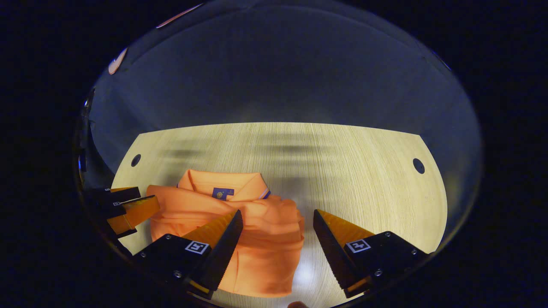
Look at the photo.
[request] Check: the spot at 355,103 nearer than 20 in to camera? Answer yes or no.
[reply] Yes.
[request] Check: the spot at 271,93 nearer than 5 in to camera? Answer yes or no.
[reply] No.
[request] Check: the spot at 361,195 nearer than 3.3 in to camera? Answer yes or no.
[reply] No.
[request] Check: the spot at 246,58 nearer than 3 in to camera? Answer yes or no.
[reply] No.
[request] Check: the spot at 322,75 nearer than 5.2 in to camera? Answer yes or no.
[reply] No.
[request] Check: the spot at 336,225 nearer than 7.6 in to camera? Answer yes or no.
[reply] Yes.
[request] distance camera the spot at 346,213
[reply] 7.4 in.
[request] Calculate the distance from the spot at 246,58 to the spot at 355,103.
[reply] 9.5 in.
